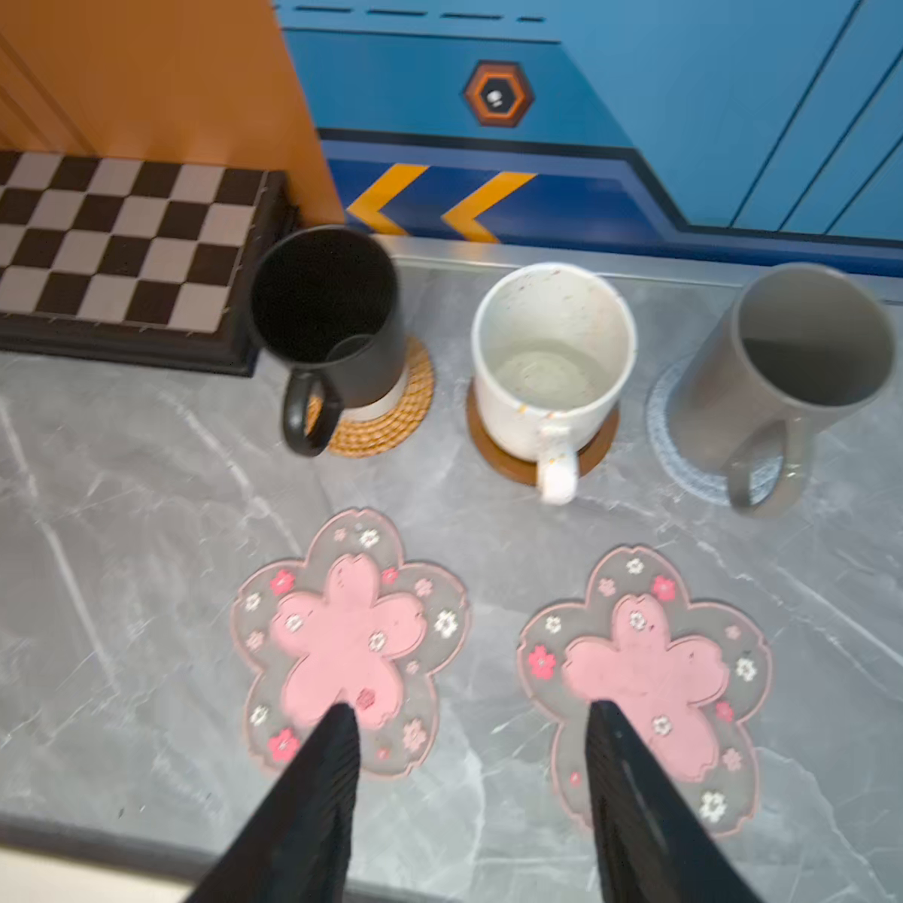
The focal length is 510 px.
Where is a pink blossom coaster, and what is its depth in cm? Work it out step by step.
Position in the image: (350, 622)
Endpoints: (233, 635), (460, 647)
Span in the image = √((460 - 233)² + (647 - 635)²) = 227 px
Physical span ≈ 14.8 cm
Distance = focal length · physical span / span in the image = 510 · 14.8 / 227 = 33.3 cm
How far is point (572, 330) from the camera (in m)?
0.337
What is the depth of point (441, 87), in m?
0.334
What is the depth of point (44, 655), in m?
0.333
